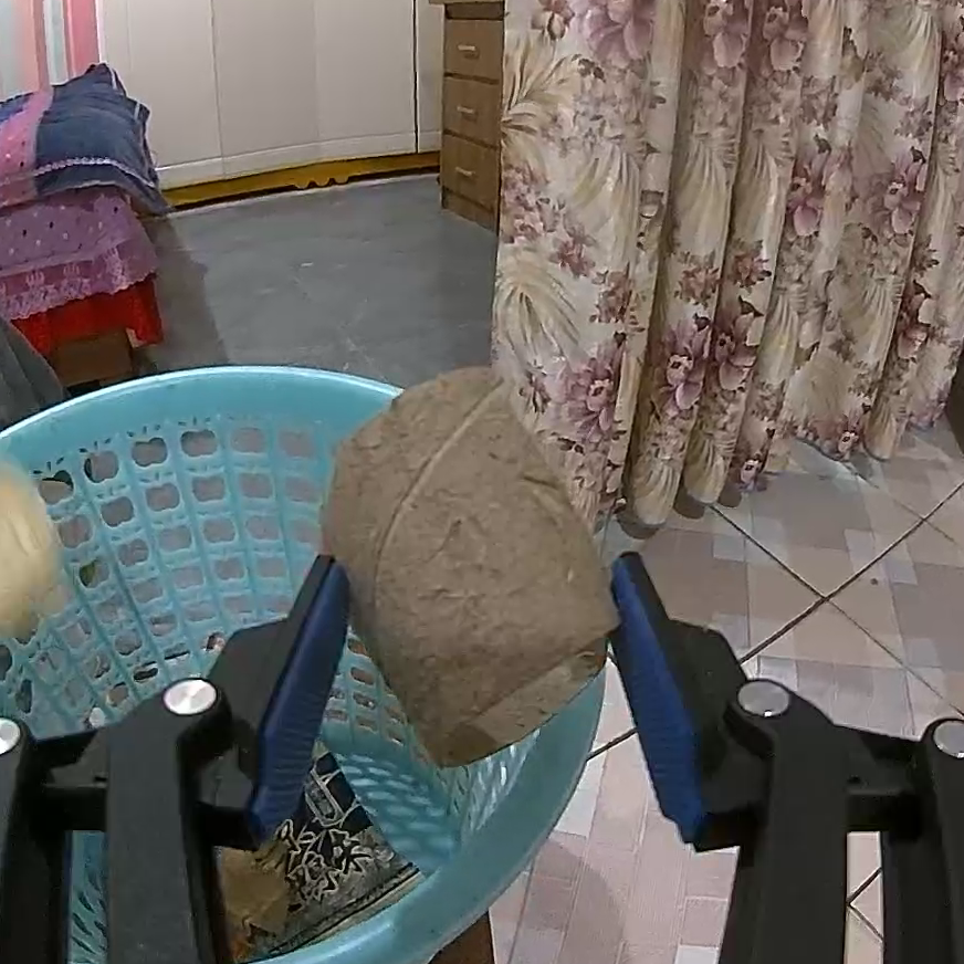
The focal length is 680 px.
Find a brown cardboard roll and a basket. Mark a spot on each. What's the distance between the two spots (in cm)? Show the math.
Brown cardboard roll: at (485, 615), depth ≈ 10.3 cm
Basket: at (179, 485), depth ≈ 28.4 cm
Offset across the image ≈ 13.4 cm
Depth offset = 28.4 - 10.3 = 18.1 cm
Straight-line distance = √(offset across the image² + depth offset²) = √(13.4² + 18.1²) = 22.5 cm
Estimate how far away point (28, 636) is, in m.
0.234
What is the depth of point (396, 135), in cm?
260.3
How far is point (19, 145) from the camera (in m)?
0.907
